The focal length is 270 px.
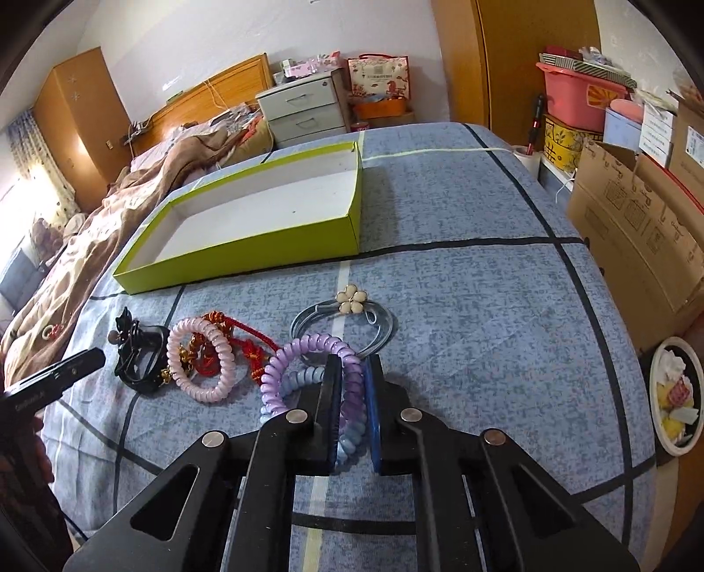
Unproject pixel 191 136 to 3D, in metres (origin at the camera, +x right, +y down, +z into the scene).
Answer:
(-0.743, -0.745, 0.947)

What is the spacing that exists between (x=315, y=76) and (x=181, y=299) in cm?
128.5

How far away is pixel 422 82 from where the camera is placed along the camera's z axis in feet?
4.08

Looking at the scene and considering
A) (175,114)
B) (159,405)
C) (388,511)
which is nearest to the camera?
(388,511)

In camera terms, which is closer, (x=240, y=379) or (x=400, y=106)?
(x=240, y=379)

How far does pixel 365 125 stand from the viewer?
4.246ft

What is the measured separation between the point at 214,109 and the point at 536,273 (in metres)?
2.04

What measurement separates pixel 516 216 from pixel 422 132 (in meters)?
0.22

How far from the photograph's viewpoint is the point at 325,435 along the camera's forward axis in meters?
0.07

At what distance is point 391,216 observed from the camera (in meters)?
0.21

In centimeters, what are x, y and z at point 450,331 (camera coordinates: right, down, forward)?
(5.2, 1.9, 13.4)

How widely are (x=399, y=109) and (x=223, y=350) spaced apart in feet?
5.23

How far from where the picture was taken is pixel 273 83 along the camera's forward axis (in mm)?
1250

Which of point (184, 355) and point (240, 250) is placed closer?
point (184, 355)

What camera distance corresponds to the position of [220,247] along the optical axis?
180 millimetres

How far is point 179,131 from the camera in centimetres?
136.5

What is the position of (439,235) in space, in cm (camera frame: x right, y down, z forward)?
(6.3, -4.3, 18.1)

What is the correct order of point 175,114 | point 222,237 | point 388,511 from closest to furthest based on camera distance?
point 388,511 < point 222,237 < point 175,114

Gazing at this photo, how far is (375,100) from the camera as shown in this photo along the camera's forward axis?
124.5 centimetres

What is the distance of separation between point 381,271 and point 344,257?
3.2 centimetres

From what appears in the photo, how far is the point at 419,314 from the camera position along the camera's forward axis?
0.475ft

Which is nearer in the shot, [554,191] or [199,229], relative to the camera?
[199,229]

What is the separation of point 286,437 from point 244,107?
179.3 centimetres
